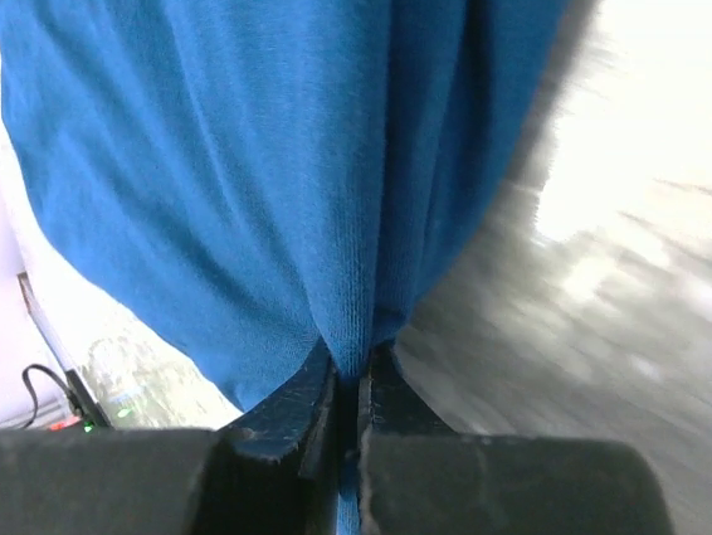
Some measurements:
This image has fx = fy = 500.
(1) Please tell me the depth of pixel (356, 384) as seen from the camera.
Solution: 10.1cm
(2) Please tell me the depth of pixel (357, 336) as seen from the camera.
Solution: 11.4cm
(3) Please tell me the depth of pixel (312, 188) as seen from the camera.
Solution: 10.5cm
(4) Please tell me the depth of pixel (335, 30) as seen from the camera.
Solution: 9.2cm
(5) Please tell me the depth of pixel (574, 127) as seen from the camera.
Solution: 8.8cm
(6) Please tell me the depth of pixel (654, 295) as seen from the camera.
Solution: 8.6cm
